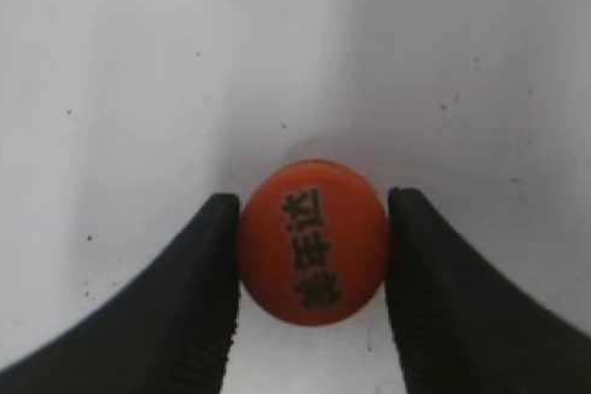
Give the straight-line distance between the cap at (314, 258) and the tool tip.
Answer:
approximately 20 mm
